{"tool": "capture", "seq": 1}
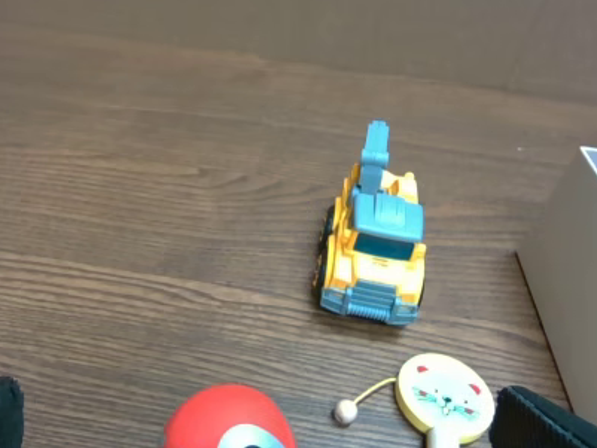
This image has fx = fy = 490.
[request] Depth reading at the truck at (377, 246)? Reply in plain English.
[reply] It's roughly 274 mm from the lens.
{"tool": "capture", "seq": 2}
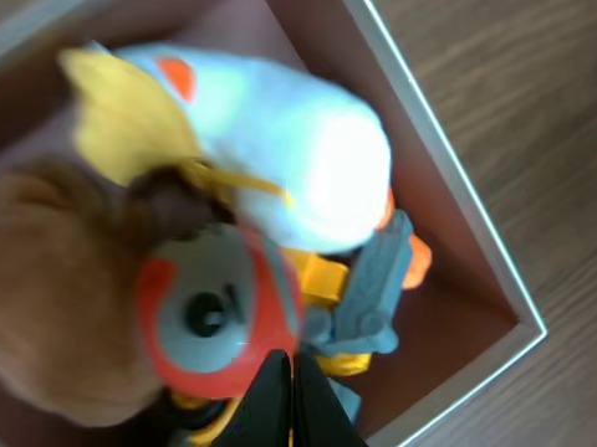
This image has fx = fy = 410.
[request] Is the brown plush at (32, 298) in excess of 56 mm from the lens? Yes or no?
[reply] Yes
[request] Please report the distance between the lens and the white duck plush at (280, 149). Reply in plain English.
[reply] About 154 mm from the camera.
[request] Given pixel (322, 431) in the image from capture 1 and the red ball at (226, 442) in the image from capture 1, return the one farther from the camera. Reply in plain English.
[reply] Pixel (322, 431) in the image from capture 1, it's more distant.
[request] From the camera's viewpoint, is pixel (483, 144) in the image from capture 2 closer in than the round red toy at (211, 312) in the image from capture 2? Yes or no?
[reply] No
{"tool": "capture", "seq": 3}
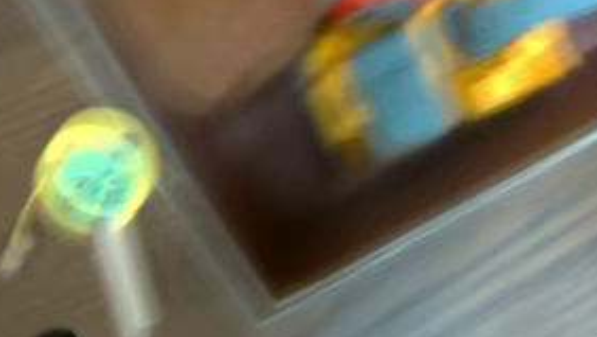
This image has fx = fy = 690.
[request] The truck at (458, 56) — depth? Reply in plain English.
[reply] 234 mm or so.
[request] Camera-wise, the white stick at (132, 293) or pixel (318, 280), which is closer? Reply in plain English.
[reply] The closer one is pixel (318, 280).
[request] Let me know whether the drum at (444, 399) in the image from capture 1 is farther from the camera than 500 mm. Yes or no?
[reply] No
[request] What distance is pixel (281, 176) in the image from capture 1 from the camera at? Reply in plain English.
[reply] It's roughly 405 mm from the lens.
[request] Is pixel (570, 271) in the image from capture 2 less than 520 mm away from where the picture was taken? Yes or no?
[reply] Yes
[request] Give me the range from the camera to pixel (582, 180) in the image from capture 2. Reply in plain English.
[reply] I'd say 259 mm.
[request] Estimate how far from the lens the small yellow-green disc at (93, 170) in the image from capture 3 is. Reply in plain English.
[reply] It's roughly 316 mm from the lens.
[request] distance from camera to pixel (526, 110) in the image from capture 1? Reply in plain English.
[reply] Its depth is about 565 mm.
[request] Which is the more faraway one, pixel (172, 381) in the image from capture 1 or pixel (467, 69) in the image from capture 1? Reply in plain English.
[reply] Pixel (467, 69) in the image from capture 1, I'd say.
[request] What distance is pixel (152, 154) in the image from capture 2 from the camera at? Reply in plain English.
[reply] Roughly 144 mm from the viewpoint.
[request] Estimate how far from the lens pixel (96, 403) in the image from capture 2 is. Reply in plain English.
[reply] About 148 mm from the camera.
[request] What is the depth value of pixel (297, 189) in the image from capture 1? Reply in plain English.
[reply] Approximately 393 mm.
